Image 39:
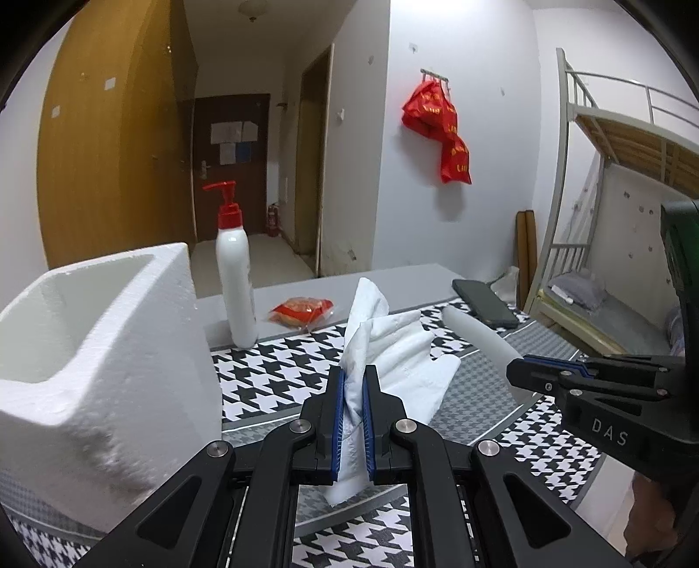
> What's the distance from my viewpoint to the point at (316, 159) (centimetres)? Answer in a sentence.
From the lens, the point at (316, 159) is about 242.4 cm away.
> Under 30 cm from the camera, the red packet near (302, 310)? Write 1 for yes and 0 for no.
0
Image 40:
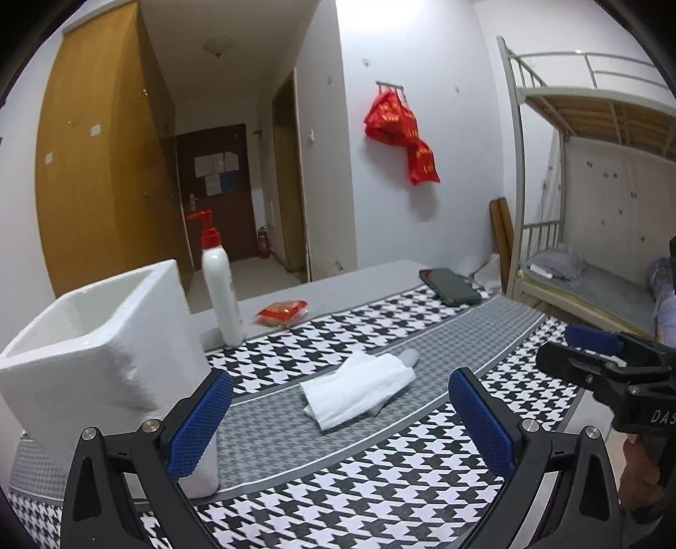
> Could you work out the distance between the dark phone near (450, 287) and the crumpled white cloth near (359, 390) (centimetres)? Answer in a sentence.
The segment joining the dark phone near (450, 287) and the crumpled white cloth near (359, 390) has a length of 31.5 cm.
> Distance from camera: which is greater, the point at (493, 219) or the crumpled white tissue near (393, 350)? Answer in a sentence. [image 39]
Of the two, the point at (493, 219) and the crumpled white tissue near (393, 350), the farther is the point at (493, 219).
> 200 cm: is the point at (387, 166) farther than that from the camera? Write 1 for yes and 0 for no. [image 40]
0
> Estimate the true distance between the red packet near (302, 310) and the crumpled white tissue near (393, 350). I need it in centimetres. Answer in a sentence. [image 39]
The actual distance between the red packet near (302, 310) and the crumpled white tissue near (393, 350) is close to 24.0 cm.
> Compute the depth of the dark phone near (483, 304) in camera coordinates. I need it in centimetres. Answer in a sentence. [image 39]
Relative to the camera, the dark phone near (483, 304) sits at a depth of 43.5 cm.
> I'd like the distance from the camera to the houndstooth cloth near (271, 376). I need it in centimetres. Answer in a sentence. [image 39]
By my estimate, the houndstooth cloth near (271, 376) is 28.2 cm from the camera.
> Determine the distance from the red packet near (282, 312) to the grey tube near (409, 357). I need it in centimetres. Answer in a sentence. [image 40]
The red packet near (282, 312) and the grey tube near (409, 357) are 21.0 cm apart.
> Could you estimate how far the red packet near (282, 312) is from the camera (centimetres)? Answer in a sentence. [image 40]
The camera is separated from the red packet near (282, 312) by 40.7 cm.
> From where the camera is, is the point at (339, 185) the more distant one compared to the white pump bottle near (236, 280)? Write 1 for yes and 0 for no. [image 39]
1
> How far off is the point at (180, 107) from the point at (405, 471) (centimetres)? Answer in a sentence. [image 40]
From the point at (405, 471) to the point at (180, 107) it is 429.3 cm.
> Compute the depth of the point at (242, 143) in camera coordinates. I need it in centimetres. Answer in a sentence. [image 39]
From the lens, the point at (242, 143) is about 290.9 cm away.
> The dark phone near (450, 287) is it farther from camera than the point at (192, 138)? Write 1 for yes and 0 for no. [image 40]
0
